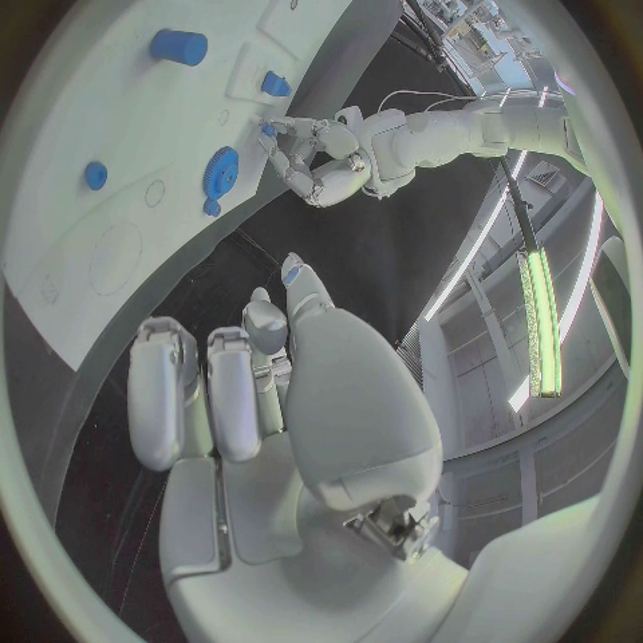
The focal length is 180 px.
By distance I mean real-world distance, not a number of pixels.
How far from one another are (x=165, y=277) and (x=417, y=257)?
1047 millimetres

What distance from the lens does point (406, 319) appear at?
1.084 m

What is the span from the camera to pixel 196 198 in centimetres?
18.8

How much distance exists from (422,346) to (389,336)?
1008 mm

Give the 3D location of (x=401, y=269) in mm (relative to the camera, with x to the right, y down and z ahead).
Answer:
(478, -226, 924)

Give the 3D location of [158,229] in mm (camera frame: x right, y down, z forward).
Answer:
(-178, -83, 152)

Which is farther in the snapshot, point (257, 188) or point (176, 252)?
point (257, 188)

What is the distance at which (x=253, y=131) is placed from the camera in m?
0.209

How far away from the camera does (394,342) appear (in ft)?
3.880

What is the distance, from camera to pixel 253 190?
347 mm

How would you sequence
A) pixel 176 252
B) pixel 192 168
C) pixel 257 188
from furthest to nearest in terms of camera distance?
1. pixel 257 188
2. pixel 176 252
3. pixel 192 168

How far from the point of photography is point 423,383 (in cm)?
156.9

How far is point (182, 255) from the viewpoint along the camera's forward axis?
227 millimetres

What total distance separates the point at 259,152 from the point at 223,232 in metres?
0.145

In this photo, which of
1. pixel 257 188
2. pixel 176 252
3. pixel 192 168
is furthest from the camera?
pixel 257 188

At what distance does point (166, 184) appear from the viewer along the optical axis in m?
0.128

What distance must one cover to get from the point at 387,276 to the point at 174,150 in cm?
100.5

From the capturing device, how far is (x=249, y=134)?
0.205m

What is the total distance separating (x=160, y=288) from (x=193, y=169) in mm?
145

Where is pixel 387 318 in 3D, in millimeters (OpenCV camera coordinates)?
(463, -13, 1098)

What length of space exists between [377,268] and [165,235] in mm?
946

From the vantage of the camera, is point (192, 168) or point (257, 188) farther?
point (257, 188)
